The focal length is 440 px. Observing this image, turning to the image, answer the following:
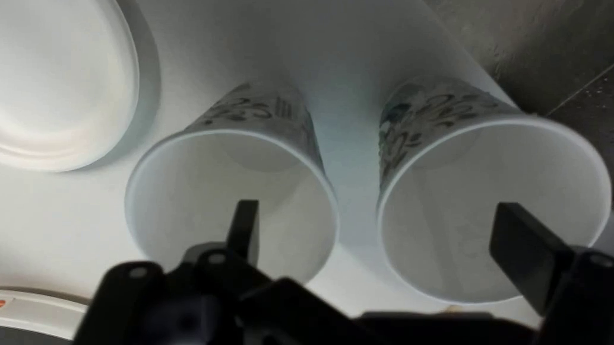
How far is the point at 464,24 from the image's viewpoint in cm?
43.1

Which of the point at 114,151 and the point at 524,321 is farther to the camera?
the point at 524,321

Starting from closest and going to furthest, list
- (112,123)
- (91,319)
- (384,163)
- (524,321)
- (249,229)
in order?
(91,319)
(249,229)
(384,163)
(112,123)
(524,321)

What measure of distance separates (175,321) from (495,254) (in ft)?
0.375

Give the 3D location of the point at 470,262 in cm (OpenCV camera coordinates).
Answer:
(7.9, 4.4, 21.5)

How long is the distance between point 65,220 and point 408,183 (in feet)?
0.823

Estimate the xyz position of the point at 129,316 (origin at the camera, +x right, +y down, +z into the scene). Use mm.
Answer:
(-37, 30, 90)

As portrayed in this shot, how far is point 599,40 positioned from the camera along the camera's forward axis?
42.3cm

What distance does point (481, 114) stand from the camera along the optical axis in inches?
6.58

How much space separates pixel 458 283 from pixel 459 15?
0.314 metres

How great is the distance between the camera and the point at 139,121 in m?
0.284

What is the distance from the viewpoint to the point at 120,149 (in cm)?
29.3

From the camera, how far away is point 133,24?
0.255 meters

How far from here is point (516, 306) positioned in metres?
0.347

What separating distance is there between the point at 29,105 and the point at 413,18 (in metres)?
0.245

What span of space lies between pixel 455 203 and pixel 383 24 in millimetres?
111

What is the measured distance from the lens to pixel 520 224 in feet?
0.471

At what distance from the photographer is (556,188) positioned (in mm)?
192

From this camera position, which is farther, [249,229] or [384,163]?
[384,163]

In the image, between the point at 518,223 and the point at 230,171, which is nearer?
the point at 518,223

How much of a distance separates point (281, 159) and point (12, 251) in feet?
0.759

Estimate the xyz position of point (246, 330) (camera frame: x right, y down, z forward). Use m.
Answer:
(-0.013, 0.035, 0.095)

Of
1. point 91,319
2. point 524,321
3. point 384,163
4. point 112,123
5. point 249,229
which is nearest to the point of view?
point 91,319
